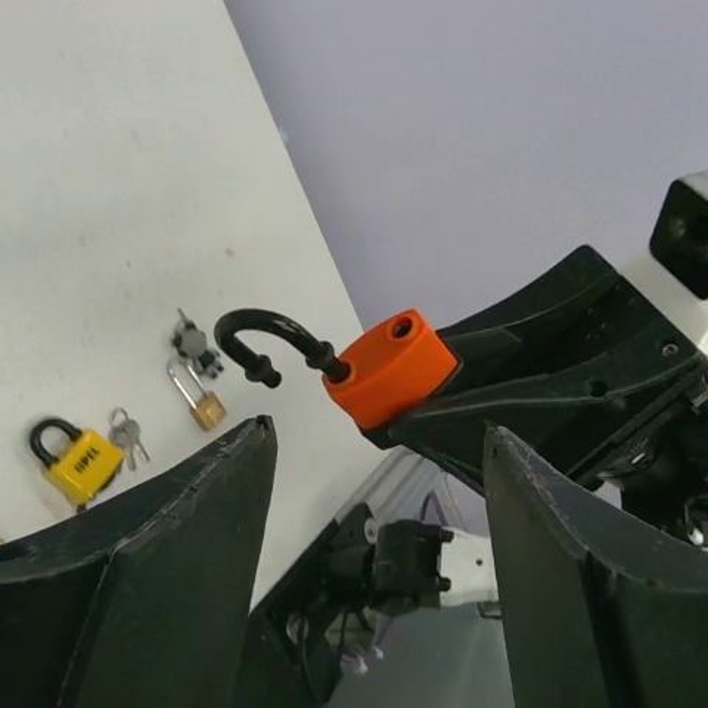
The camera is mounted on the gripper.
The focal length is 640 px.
Query: Next: the orange lock near <398, 357> or the padlock near <81, 471>, which is closer to the camera?
Result: The orange lock.
Query: Could you tell me whether the orange lock near <398, 357> would fit into a gap 55 millimeters wide?
Result: Yes.
Query: For the padlock near <81, 471>, is its width over 30 millimeters?
Result: Yes.
Query: How far is it from the orange lock near <398, 357> over to the padlock near <81, 471>?
Result: 356 millimeters.
Query: Before I go further, how long is the padlock near <81, 471>?
Result: 68 millimeters.
